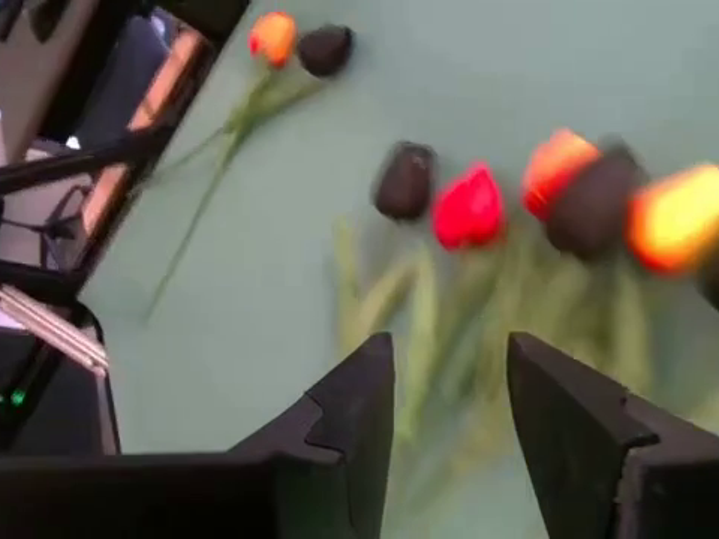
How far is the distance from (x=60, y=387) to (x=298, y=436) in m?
0.72

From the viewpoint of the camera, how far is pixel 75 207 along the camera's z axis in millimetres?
3447

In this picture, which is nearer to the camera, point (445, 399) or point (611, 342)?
point (611, 342)

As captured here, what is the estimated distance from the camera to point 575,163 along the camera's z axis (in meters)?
0.20

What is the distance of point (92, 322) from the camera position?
0.60 meters

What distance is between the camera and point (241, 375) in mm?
383

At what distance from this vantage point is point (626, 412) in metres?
0.07

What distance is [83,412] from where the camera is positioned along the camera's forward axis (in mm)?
596

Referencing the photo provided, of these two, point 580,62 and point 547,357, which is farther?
point 580,62

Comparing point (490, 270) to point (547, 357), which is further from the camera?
point (490, 270)

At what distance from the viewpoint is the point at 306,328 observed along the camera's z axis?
0.34 meters

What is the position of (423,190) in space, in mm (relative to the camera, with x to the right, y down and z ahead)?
(37, -45, 276)

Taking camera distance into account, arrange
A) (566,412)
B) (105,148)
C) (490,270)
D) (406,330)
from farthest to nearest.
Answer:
1. (105,148)
2. (406,330)
3. (490,270)
4. (566,412)

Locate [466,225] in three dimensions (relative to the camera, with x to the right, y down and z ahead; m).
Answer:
(0.055, -0.022, 0.242)

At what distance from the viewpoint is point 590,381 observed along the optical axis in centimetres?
7.6

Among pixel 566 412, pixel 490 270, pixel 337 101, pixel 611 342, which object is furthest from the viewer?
pixel 337 101

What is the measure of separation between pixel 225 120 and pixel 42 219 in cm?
345.1

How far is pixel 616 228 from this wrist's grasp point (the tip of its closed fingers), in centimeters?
10.3

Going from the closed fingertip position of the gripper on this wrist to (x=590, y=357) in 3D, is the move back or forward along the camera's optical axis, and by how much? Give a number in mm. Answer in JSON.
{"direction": "forward", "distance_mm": 85}

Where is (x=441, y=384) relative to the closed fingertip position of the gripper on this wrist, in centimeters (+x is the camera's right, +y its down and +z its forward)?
(2.0, 4.1, 14.2)

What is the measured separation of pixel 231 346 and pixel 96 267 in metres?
0.29

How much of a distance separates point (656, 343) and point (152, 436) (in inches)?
16.75

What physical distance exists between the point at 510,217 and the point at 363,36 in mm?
210

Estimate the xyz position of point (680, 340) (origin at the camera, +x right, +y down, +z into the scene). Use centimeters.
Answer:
(12.9, 2.9, 18.1)

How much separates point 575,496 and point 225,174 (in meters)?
0.45

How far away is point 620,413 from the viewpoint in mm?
64

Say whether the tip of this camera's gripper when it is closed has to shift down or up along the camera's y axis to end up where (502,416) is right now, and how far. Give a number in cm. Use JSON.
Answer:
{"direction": "down", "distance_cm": 5.3}
